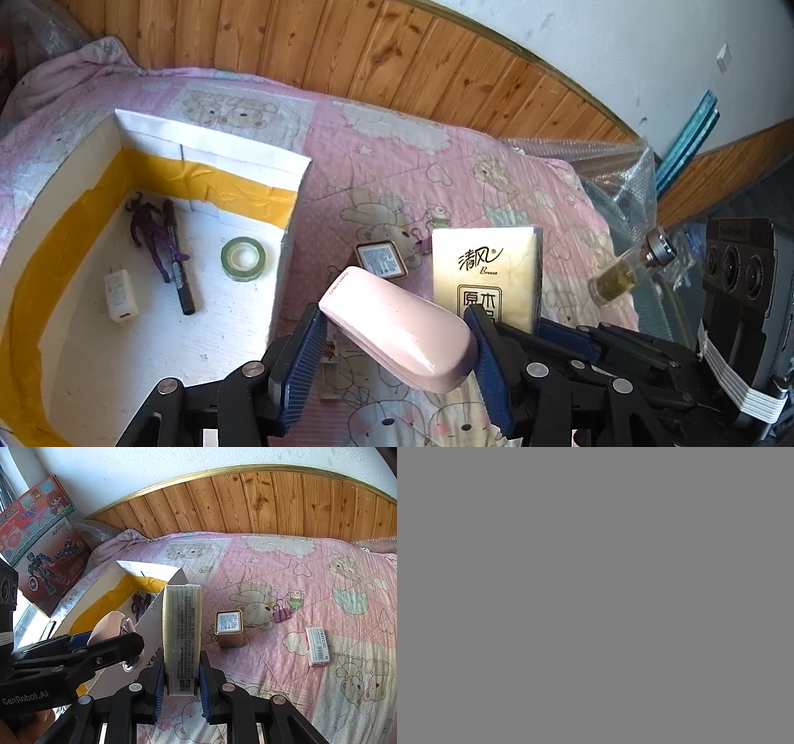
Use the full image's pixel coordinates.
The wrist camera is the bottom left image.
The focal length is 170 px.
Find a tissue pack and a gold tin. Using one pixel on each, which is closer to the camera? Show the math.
Tissue pack: pixel (182, 633), depth ≈ 10.4 cm
Gold tin: pixel (229, 628), depth ≈ 26.0 cm
Depths: 10.4 < 26.0
Closer to the camera: tissue pack
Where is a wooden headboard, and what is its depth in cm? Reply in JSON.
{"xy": [263, 505], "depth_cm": 39.1}
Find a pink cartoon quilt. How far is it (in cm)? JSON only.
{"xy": [304, 596], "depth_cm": 28.5}
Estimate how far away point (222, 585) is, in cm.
38.8
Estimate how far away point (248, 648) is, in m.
0.28
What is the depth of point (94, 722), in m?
0.06
